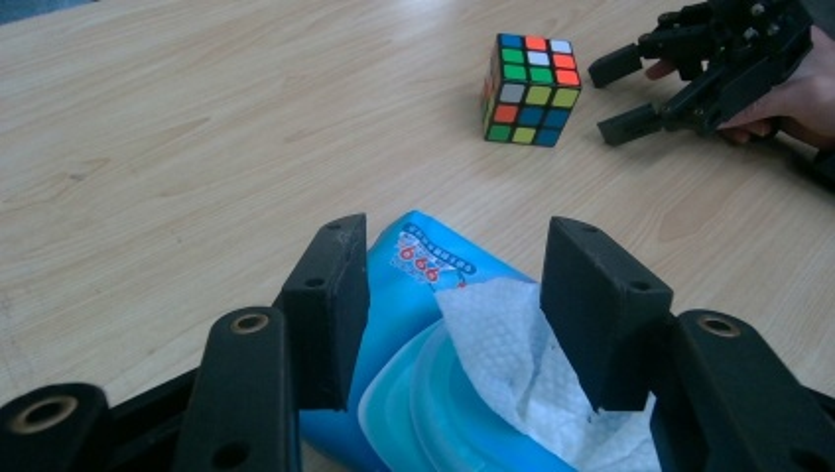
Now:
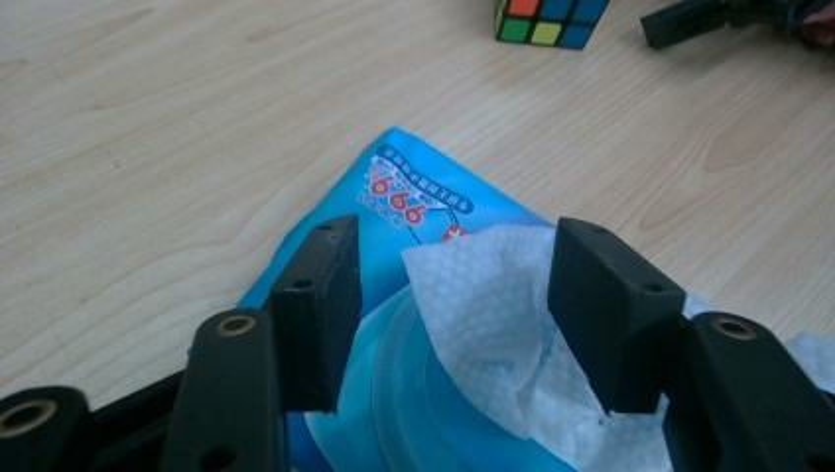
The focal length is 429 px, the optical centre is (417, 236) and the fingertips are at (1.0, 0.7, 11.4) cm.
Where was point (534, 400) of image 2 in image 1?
[529, 408]
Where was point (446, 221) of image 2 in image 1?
[456, 279]
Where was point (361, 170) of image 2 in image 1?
[391, 241]
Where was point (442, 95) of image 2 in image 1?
[443, 183]
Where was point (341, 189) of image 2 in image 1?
[377, 255]
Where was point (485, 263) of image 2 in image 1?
[493, 302]
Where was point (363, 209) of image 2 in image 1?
[395, 270]
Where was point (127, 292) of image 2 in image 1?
[186, 344]
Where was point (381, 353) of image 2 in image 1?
[414, 374]
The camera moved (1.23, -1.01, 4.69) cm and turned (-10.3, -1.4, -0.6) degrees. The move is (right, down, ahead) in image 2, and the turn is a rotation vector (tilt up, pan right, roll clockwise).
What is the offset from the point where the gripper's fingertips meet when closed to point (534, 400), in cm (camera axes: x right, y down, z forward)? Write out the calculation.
Match in image 1: (529, 408)
Lens distortion: small
Corrected for the turn = (529, 408) rotated by (10.3, 1.4, 0.6) degrees = (533, 326)
Parallax in y = 326 − 400 = -74 px
Pixels from centre = 326 − 236 = 90 px
Depth = (focal length × move down − pixels from centre × move ahead) ÷ parallax = (429 × (-1.01) − 90 × 4.69) ÷ (-74) = (-433.29 − 422.1) ÷ (-74) = -855.39 ÷ (-74) = 11.6 cm
Right of the camera = (x − centre x) × depth ÷ focal length = (534 − 417) × 11.6 ÷ 429 = 3.2 cm
Down from the camera = (y − centre y) × depth ÷ focal length = (400 − 236) × 11.6 ÷ 429 = 4.4 cm
From the fingertips = (right, down, depth) − fingertips = (3.2, 4.4, 11.6) − (1.0, 0.7, 11.4) = (2.2, 3.7, 0.2) cm
Between the fingers? no
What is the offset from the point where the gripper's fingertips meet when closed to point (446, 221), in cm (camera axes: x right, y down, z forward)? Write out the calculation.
Match in image 1: (456, 279)
Lens distortion: small
Corrected for the turn = (456, 279) rotated by (10.3, 1.4, 0.6) degrees = (466, 202)
Parallax in x = 466 − 446 = 20 px
Pixels from centre = 466 − 417 = 49 px
Depth = (focal length × move right − pixels from centre × move ahead) ÷ parallax = (429 × 1.23 − 49 × 4.69) ÷ 20 = (527.67 − 229.81) ÷ 20 = 297.86 ÷ 20 = 14.9 cm
Right of the camera = (x − centre x) × depth ÷ focal length = (446 − 417) × 14.9 ÷ 429 = 1.0 cm
Down from the camera = (y − centre y) × depth ÷ focal length = (221 − 236) × 14.9 ÷ 429 = -0.5 cm
From the fingertips = (right, down, depth) − fingertips = (1.0, -0.5, 14.9) − (1.0, 0.7, 11.4) = (0.0, -1.2, 3.5) cm
Between the fingers? no
